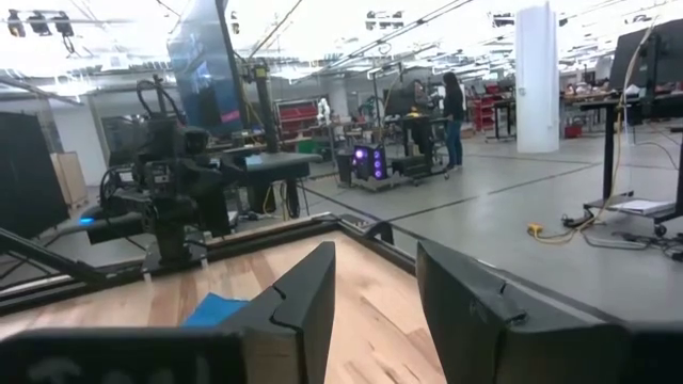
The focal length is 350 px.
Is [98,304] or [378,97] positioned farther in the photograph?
[378,97]

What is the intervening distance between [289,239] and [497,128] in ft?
21.86

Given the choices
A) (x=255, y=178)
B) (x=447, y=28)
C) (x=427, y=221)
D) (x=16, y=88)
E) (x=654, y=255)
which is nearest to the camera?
(x=255, y=178)

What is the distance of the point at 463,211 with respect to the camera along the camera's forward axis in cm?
374.8

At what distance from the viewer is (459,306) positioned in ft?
0.25

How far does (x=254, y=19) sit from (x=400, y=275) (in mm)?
5864

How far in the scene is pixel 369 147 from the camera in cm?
514.6

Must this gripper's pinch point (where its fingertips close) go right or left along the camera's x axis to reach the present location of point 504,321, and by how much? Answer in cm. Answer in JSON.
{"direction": "right", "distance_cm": 1.7}

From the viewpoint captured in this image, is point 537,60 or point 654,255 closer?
point 654,255

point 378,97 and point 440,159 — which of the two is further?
point 378,97

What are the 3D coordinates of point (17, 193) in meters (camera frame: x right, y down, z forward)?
(-3.450, -0.004, 3.650)

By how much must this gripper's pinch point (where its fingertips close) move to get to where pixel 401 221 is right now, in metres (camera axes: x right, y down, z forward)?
(0.620, 0.272, 3.574)

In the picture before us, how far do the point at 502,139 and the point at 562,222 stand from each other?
13.320 feet

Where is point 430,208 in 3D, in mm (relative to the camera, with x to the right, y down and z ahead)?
(1021, 169, 4015)

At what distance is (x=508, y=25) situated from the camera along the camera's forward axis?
6260 mm

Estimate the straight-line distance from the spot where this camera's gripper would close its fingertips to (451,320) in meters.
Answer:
0.04

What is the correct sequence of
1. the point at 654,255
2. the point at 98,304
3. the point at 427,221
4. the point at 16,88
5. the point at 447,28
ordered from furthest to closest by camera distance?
the point at 447,28 > the point at 16,88 > the point at 427,221 > the point at 654,255 > the point at 98,304

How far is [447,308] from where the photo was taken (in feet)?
0.27

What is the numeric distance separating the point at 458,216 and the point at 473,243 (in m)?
0.76

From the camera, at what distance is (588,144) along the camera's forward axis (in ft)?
20.08

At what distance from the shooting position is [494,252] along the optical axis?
8.948ft

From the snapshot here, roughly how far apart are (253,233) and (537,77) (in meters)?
5.96

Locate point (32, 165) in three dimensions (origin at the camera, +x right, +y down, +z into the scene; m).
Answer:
(-3.572, -0.324, 3.958)

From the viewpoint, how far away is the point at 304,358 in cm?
6.2

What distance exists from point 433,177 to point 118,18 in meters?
5.22

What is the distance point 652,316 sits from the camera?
177.7cm

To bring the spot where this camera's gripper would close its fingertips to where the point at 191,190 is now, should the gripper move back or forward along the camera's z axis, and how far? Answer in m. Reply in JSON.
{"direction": "forward", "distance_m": 0.460}
